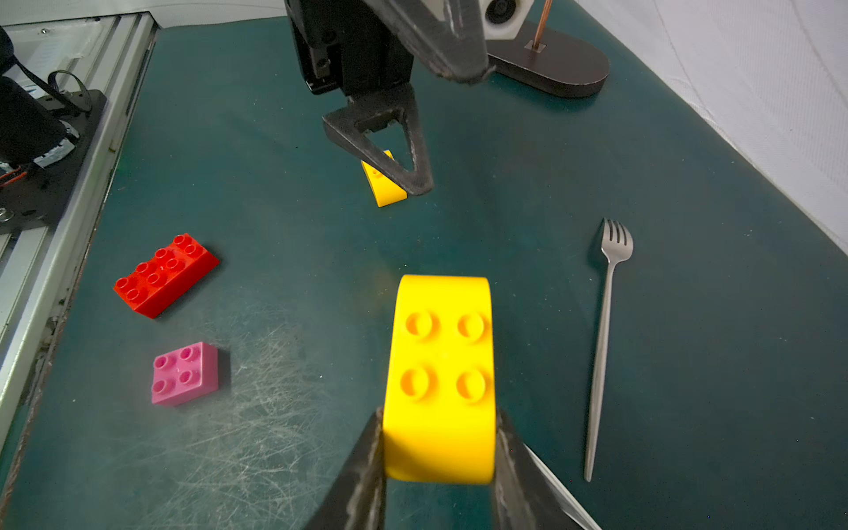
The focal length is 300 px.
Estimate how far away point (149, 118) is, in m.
0.369
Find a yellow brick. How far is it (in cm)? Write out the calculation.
Location: (440, 389)
Endpoints: (388, 377), (494, 381)
Span in pixels = √((494 − 388)² + (381 − 377)²) = 106 px
Real span ≈ 3.2 cm
Depth = focal length × real span ÷ span in pixels = 300 × 3.2 ÷ 106 = 9.1 cm
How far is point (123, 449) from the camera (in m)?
0.204
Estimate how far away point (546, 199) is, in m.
0.330
